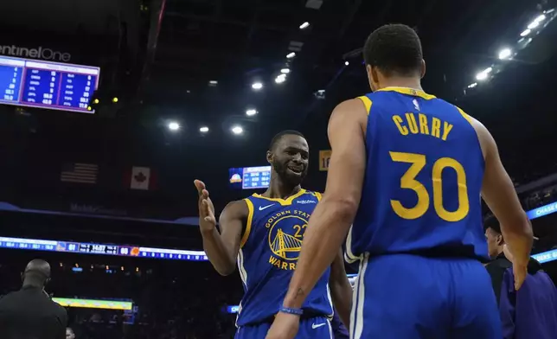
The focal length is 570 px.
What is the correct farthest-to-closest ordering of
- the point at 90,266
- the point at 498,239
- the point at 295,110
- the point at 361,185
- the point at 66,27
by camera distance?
the point at 90,266 > the point at 295,110 > the point at 66,27 > the point at 498,239 > the point at 361,185

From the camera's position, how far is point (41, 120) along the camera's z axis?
16.1m

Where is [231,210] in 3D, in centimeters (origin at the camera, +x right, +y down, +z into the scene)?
(-26, 23, 320)

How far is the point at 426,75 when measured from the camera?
456 inches

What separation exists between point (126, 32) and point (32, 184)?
700 cm

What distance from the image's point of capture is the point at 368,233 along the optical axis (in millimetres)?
1803

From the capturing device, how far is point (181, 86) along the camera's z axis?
1423 centimetres

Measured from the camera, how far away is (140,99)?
1443 centimetres

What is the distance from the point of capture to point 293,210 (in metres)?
3.22

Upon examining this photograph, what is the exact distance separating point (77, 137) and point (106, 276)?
619 cm

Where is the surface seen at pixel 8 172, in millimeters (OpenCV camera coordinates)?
(-7793, 87, 16500)

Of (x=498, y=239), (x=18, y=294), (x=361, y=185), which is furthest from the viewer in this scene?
(x=18, y=294)

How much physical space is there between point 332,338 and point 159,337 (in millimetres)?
16986

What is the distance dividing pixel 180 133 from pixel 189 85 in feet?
10.8

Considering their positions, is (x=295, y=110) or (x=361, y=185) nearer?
(x=361, y=185)

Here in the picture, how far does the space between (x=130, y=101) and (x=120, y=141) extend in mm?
3716

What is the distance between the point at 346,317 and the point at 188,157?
50.6ft

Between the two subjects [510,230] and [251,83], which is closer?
[510,230]

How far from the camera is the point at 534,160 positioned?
46.2ft

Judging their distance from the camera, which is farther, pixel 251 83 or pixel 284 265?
pixel 251 83

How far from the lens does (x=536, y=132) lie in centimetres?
1389

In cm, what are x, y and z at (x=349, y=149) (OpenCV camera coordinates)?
(23, -6, 183)

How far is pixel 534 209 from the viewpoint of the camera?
13.1m
